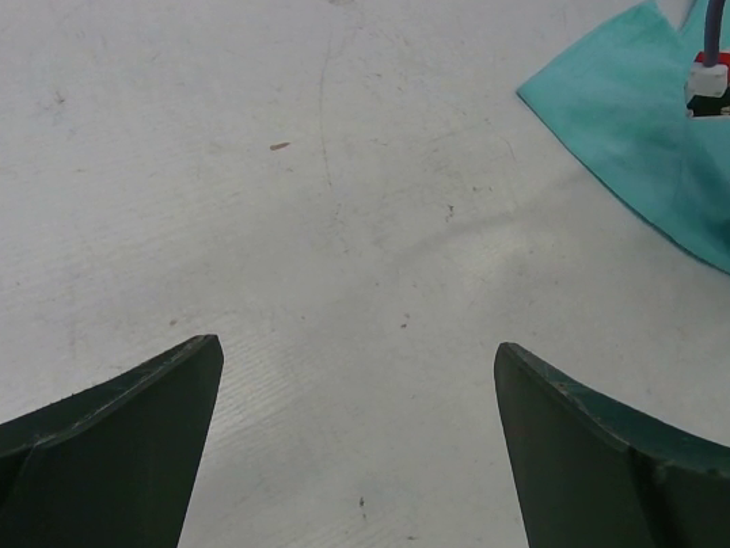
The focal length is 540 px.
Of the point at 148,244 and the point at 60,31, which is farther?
the point at 60,31

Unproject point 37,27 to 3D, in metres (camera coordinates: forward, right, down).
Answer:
(0.314, -0.190, -0.143)

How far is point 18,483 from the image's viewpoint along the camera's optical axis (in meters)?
0.07

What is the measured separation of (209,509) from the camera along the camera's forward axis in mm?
250

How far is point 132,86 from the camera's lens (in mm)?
316

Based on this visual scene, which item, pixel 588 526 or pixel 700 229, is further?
pixel 700 229

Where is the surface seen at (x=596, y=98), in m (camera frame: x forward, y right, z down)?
(0.402, 0.175, -0.133)

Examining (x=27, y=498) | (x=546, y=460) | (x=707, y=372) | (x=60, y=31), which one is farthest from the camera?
(x=707, y=372)

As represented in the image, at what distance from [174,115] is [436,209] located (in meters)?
0.17

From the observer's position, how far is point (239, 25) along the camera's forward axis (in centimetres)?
34.8

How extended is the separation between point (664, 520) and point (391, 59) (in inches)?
13.98

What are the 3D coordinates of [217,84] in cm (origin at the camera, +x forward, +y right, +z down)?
(33.0, -9.0, -11.5)

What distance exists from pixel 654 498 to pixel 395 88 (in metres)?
0.34

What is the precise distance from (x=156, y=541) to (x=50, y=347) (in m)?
0.19

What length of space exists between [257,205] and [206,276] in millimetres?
51

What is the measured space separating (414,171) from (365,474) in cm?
18.5

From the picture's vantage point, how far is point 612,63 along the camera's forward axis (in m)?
0.42

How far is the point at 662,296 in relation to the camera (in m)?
0.35

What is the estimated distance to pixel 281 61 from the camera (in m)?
0.35

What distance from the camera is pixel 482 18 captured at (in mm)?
402

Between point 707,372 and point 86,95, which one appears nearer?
point 86,95

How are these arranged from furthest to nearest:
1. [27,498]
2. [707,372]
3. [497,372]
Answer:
[707,372] > [497,372] > [27,498]

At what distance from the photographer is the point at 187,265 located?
0.29 metres
